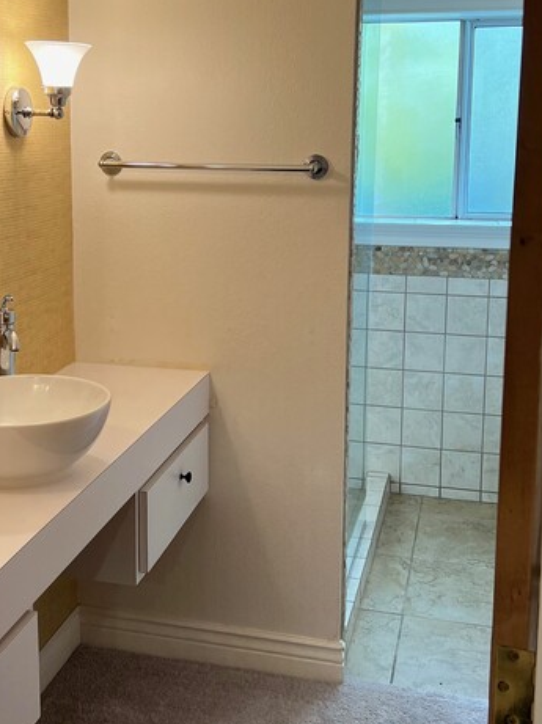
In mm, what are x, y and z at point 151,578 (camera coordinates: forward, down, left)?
(3102, 655, 366)

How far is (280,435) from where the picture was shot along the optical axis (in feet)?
9.62

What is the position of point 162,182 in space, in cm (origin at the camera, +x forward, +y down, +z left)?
(283, -51, 31)

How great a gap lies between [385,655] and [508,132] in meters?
2.26

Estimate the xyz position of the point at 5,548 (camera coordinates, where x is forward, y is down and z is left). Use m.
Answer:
(1.75, 0.32, 0.46)

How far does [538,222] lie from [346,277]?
71.1 inches

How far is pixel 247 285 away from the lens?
9.34 feet

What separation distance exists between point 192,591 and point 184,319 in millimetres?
829

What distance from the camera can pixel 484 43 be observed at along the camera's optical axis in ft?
13.8

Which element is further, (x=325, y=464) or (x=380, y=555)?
(x=380, y=555)

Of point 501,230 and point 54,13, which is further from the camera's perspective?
point 501,230

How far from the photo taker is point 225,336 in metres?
2.90

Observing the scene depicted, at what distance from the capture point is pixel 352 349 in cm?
294

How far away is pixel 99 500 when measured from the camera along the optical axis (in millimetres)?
2139

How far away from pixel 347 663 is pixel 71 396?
4.48 feet

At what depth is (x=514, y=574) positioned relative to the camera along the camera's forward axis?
1.04 meters

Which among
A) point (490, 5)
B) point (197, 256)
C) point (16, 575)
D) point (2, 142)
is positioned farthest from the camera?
point (490, 5)

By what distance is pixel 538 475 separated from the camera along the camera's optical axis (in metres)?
1.03

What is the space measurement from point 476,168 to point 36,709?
10.2 ft

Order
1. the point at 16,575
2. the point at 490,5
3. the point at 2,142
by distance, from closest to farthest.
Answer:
1. the point at 16,575
2. the point at 2,142
3. the point at 490,5

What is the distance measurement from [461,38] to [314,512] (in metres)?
2.28

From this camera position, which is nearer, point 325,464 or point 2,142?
point 2,142

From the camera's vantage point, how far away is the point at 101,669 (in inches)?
119
